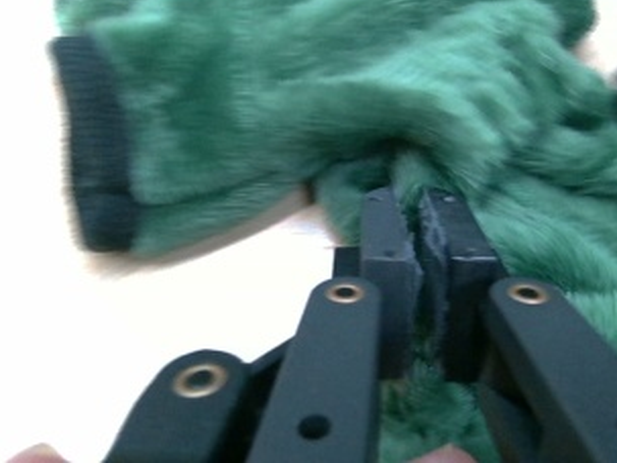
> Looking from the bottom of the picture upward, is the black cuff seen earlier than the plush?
Yes
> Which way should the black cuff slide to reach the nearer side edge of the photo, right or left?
Left
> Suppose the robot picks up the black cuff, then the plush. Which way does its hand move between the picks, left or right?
Right
